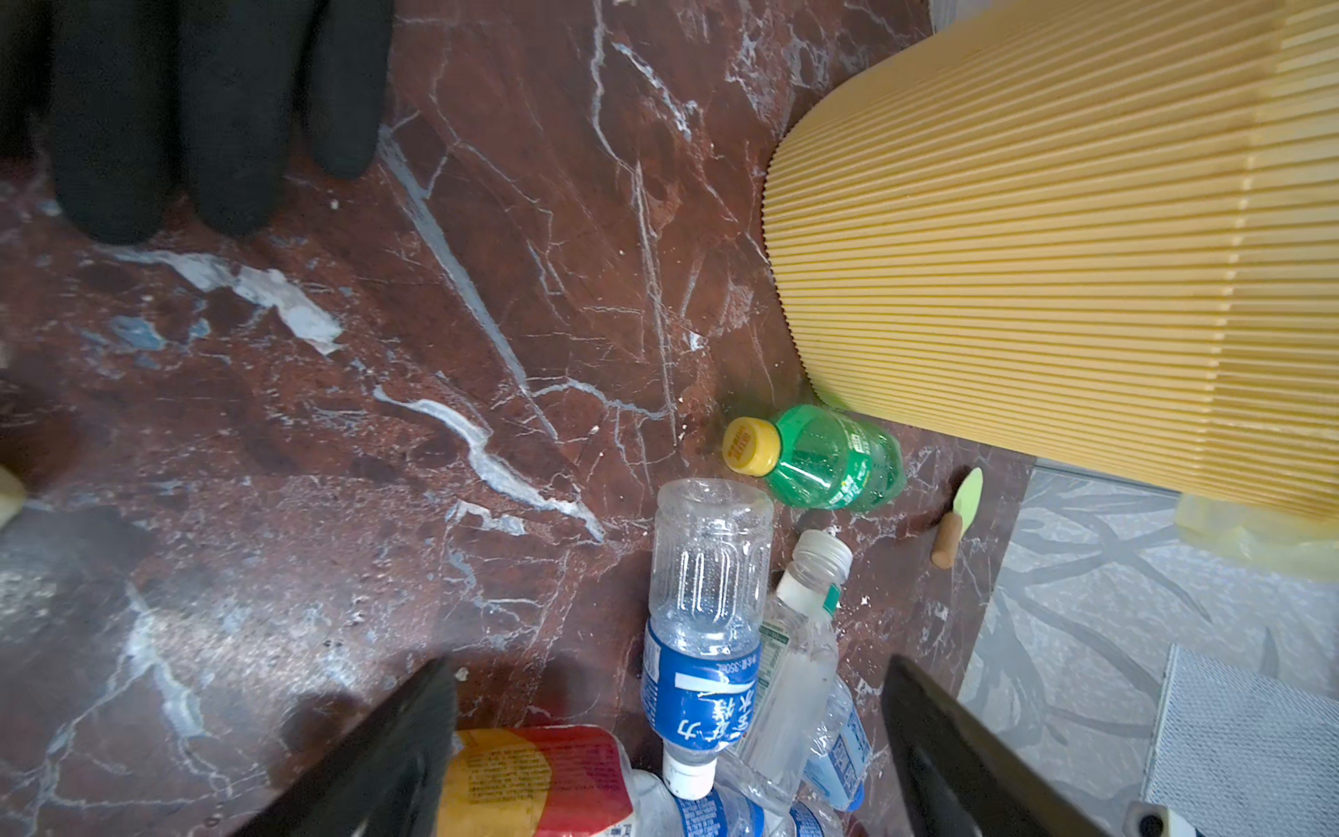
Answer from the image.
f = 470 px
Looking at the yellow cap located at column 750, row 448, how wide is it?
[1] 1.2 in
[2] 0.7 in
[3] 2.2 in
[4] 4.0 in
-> [1] 1.2 in
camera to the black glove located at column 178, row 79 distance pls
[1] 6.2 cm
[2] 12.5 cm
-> [2] 12.5 cm
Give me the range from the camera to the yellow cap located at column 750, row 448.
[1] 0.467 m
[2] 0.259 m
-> [2] 0.259 m
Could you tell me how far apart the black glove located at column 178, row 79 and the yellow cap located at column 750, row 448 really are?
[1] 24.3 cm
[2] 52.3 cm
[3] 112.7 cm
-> [1] 24.3 cm
